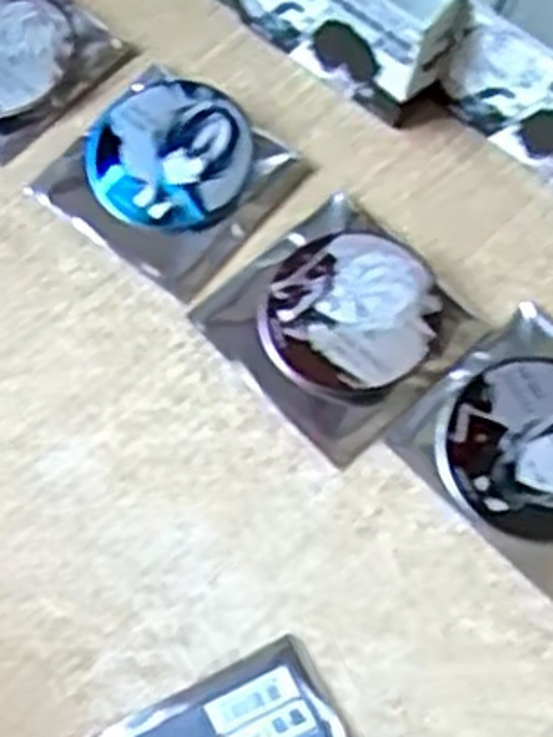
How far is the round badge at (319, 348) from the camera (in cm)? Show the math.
Opposite edges: (267, 248), (417, 400)
True size ≈ 6.7 cm
Apparent size = √((417 − 267)² + (400 − 248)²) = 214 px
Focal length ≈ 1170 px
Depth = focal length × true size ÷ apparent size = 1170 × 6.7 ÷ 214 = 36.6 cm
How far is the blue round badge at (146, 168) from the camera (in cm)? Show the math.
Opposite edges: (232, 98), (97, 245)
True size ≈ 6.8 cm
Apparent size = √((232 − 97)² + (245 − 98)²) = 200 px
Depth = focal length × true size ÷ apparent size = 1170 × 6.8 ÷ 200 = 39.8 cm
